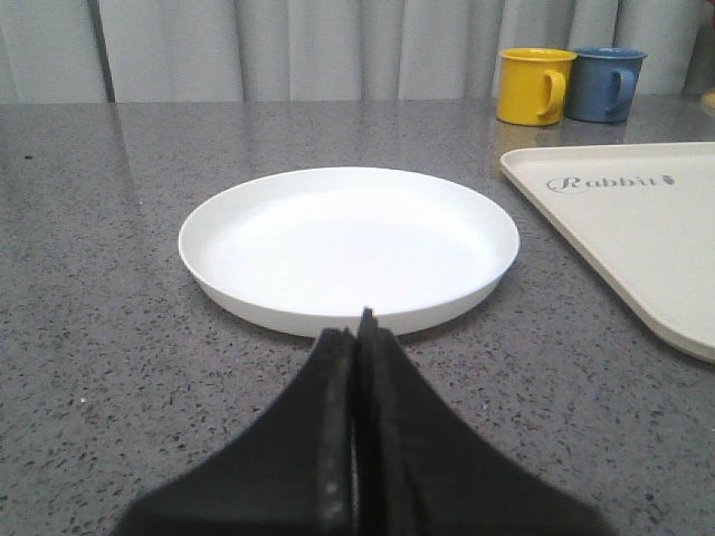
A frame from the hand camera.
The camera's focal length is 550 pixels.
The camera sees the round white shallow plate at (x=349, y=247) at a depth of 31.9cm.
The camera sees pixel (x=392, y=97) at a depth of 69.6cm.
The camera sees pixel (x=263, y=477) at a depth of 6.1cm.
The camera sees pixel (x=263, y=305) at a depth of 23.0cm.
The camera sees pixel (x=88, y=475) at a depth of 17.8cm.
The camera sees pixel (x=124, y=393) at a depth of 21.2cm.
